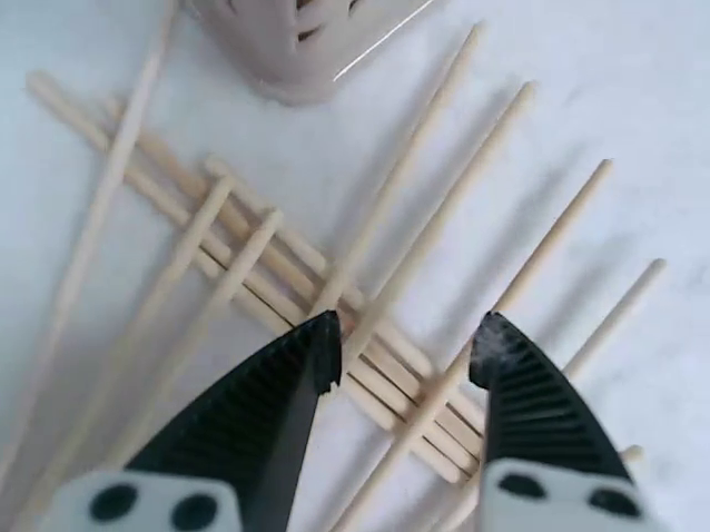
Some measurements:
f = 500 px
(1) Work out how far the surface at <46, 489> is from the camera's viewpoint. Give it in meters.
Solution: The depth is 0.155 m.
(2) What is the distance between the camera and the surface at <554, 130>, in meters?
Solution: Looks like 0.172 m.
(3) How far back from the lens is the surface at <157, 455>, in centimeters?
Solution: Its depth is about 8.7 cm.
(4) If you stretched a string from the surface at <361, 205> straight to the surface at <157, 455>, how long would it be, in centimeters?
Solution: Approximately 10.3 cm.
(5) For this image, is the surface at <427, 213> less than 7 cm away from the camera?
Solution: no
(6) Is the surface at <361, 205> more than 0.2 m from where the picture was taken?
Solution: no
